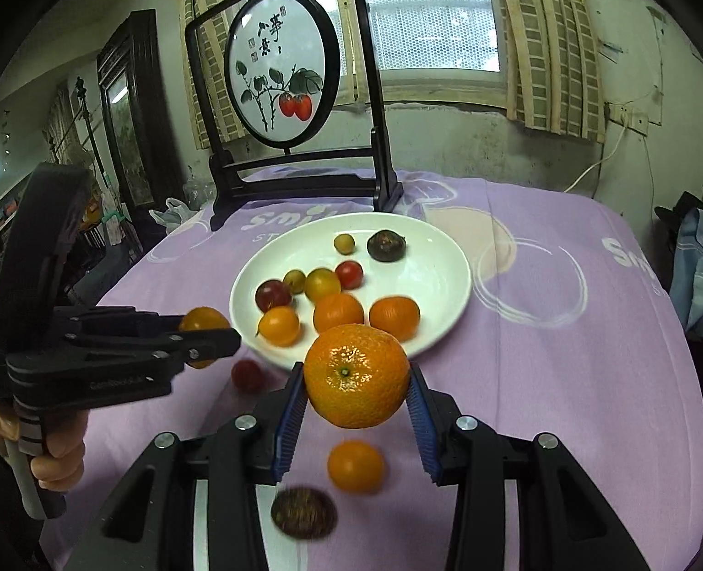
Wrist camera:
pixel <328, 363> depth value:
10.3 cm
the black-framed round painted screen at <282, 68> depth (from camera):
32.9 cm
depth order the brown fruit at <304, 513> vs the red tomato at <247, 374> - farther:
The red tomato
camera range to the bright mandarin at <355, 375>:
9.9 cm
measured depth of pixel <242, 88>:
40.9 cm
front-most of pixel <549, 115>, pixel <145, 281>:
Pixel <145, 281>
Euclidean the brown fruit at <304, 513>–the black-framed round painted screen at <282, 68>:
52.0 cm
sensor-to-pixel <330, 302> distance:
24.1 cm
